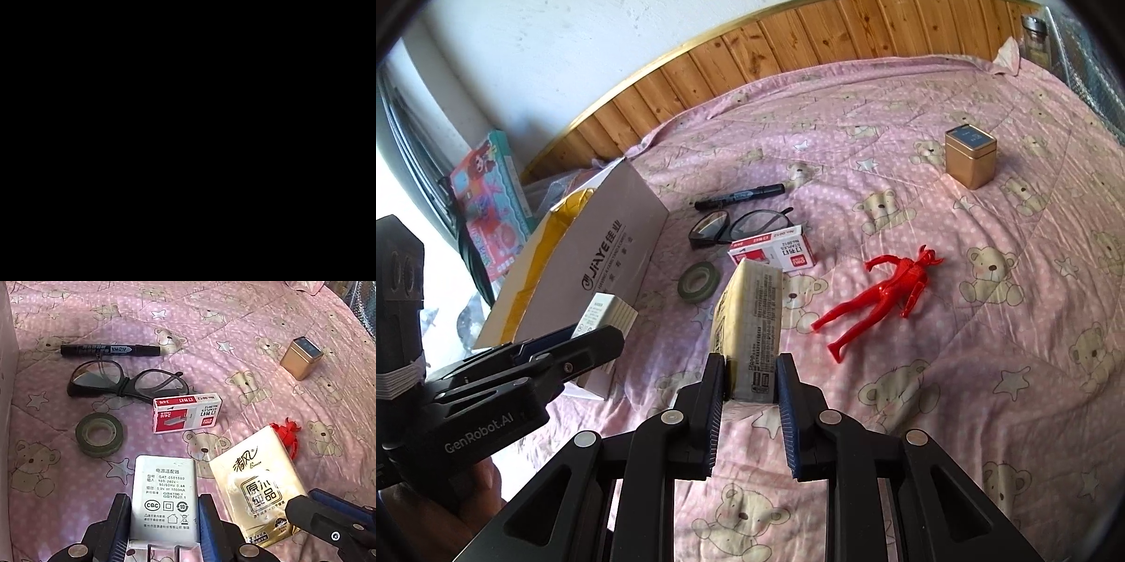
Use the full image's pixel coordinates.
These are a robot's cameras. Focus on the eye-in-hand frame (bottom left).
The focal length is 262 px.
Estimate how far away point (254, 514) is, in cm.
15.6
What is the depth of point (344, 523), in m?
0.109
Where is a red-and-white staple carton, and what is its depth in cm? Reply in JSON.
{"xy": [187, 413], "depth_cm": 25.9}
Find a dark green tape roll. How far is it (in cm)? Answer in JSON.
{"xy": [101, 435], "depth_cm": 25.4}
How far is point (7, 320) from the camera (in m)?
0.248
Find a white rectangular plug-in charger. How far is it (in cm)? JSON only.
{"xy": [164, 500], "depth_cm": 11.1}
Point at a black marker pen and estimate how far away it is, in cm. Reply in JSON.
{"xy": [110, 351], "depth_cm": 32.7}
